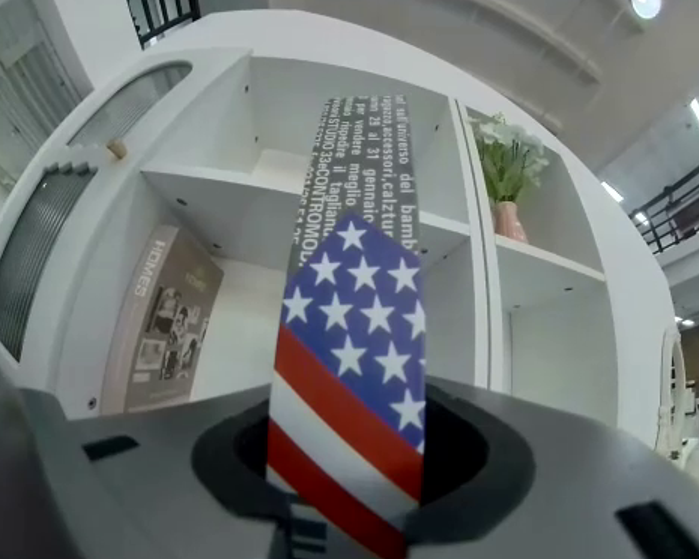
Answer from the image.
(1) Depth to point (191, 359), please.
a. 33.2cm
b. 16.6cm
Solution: a. 33.2cm
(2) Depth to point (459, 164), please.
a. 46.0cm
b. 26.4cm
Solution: b. 26.4cm
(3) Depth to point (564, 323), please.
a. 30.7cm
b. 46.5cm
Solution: a. 30.7cm
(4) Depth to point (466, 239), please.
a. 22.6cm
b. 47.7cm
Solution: a. 22.6cm
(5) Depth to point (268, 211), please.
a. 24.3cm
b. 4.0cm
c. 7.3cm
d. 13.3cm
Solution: a. 24.3cm
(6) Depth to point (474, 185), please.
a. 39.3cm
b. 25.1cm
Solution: b. 25.1cm
